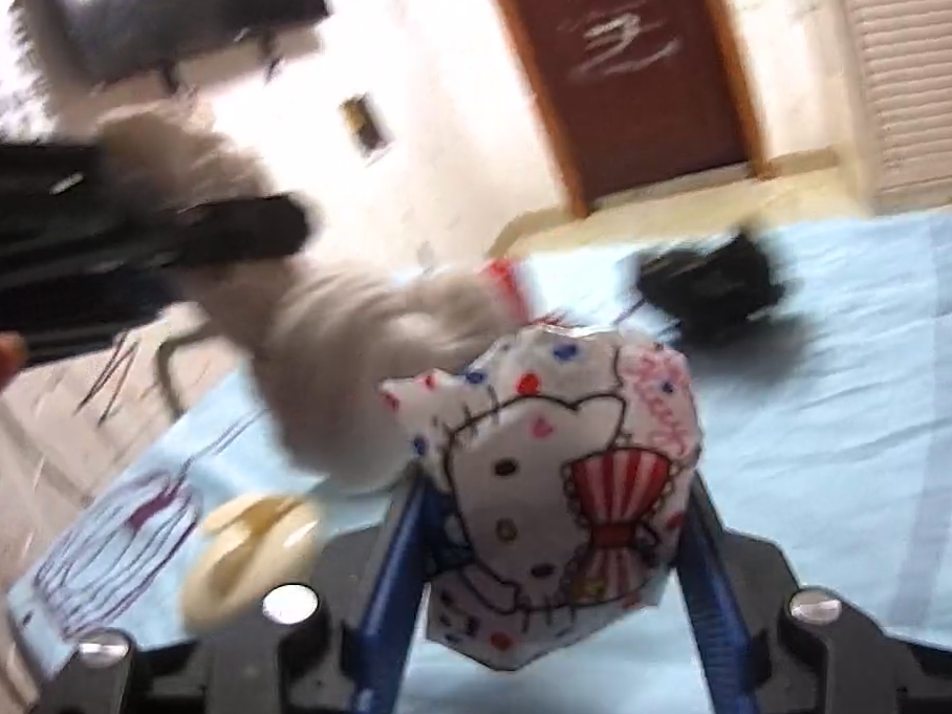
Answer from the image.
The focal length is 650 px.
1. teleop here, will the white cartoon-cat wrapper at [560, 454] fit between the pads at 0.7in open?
no
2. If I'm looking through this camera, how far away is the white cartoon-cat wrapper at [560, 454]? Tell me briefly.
Along the camera's viewing axis, the white cartoon-cat wrapper at [560, 454] is 3.8in out.
